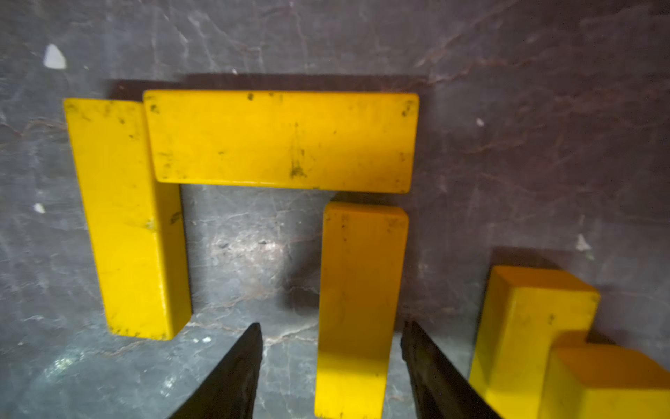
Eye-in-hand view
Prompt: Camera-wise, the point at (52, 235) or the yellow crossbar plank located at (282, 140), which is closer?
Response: the yellow crossbar plank located at (282, 140)

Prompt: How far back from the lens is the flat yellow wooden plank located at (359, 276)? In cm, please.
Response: 8.9 cm

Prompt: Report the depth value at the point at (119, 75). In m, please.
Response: 0.094 m

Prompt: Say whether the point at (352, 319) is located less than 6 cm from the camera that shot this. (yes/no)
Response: no

